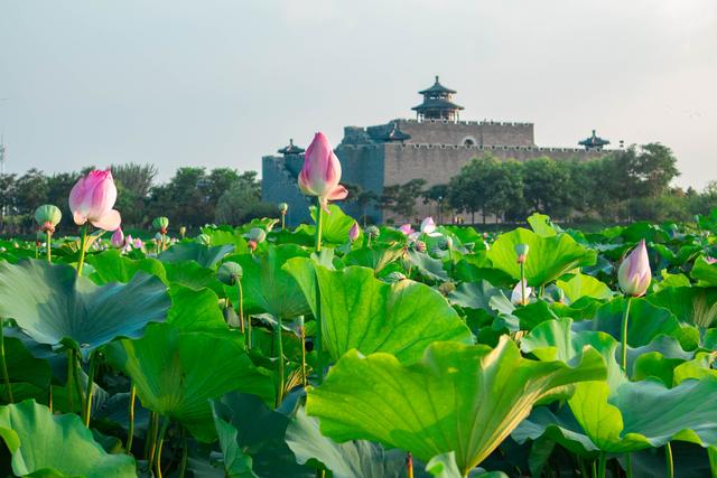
camera range to the green lotus leaf @ (375, 312) (metres):
3.32
true distance the lotus stem @ (280, 362) to the green lotus leaf @ (375, 312) (metres):
0.27
